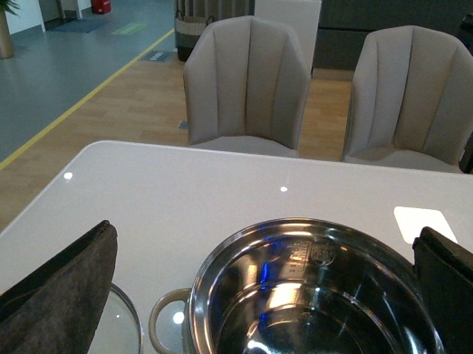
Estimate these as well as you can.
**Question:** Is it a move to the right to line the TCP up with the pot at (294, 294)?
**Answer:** yep

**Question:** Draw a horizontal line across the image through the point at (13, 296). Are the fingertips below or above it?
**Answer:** above

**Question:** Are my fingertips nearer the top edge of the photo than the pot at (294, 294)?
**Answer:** yep

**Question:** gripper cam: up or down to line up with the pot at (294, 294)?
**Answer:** down

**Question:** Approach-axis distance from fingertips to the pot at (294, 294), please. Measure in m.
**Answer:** 0.211 m

